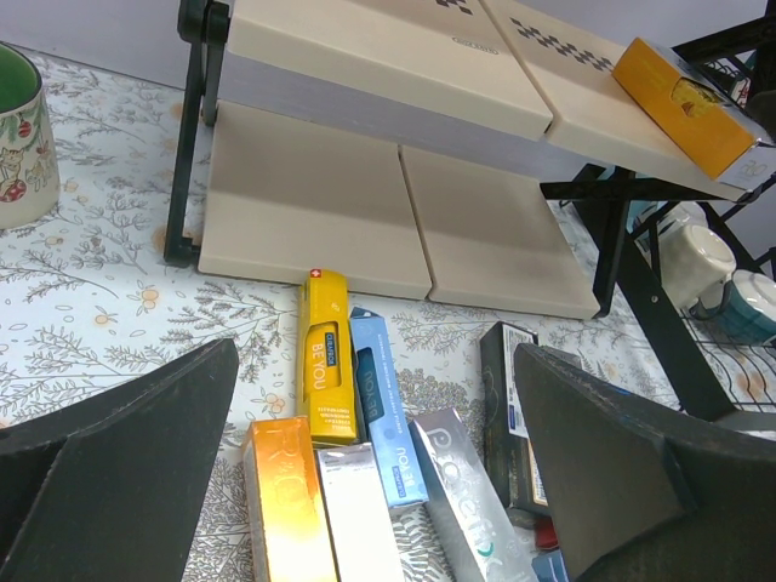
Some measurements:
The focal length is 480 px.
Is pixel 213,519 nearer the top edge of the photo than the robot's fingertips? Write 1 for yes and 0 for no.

0

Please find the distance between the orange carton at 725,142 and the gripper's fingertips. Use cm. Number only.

40.3

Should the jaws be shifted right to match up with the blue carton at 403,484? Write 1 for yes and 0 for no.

1

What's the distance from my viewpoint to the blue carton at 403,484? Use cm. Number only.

34.5

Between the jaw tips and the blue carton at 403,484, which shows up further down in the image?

the blue carton at 403,484

